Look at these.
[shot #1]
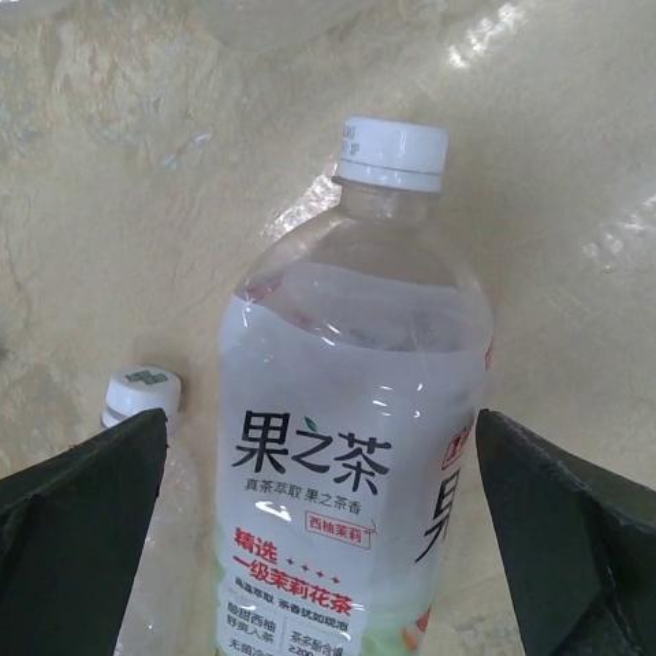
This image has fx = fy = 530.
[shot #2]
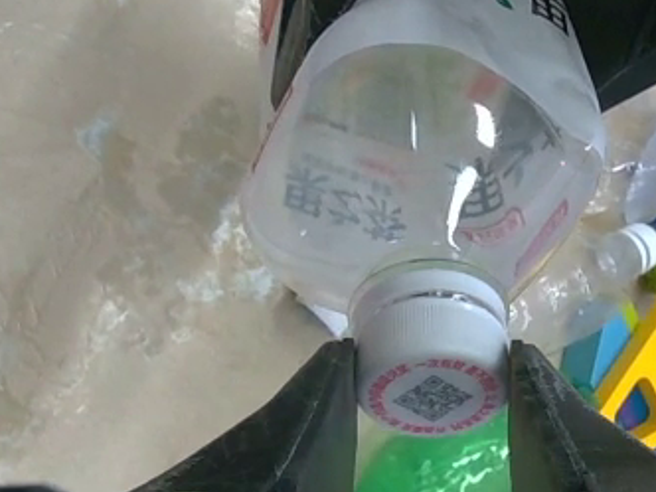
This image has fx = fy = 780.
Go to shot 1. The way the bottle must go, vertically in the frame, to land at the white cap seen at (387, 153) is up.
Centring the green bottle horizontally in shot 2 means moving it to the left.
